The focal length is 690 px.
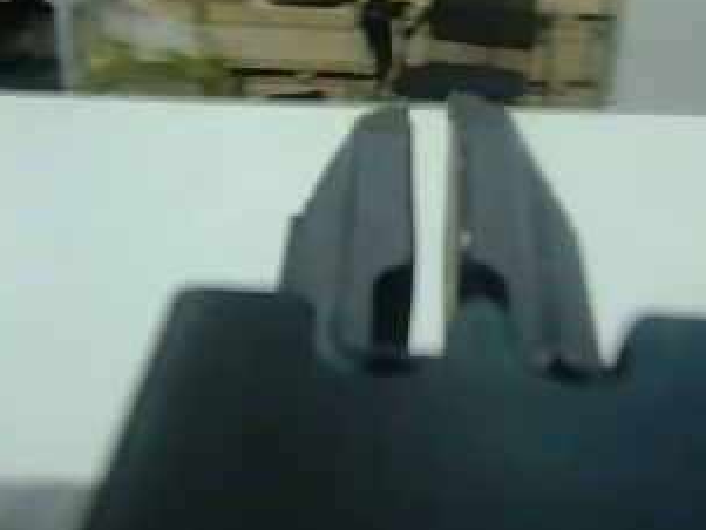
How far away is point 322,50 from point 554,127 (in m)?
2.016

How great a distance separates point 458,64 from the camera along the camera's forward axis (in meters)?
2.404

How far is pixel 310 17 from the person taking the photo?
98.33 inches

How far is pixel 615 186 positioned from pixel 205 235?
0.305 m

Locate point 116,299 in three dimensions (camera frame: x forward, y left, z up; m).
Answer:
(0.358, 0.115, -0.015)

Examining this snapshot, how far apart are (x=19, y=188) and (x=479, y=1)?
207.6 centimetres

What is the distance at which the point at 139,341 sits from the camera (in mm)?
325

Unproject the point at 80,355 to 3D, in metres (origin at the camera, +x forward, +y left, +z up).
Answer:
(0.316, 0.115, -0.037)

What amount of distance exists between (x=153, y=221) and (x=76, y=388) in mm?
167

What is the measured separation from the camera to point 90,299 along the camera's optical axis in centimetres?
35.8

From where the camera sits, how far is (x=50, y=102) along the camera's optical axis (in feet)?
2.238

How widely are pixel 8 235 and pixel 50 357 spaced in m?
0.141

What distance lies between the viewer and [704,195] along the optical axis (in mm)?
492

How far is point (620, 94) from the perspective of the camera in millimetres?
2468

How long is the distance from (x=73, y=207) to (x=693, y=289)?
38.0cm

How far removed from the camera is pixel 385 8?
2274 mm

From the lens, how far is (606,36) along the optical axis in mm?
2552

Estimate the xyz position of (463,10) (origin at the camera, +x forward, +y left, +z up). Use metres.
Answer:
(2.285, -0.377, 0.879)
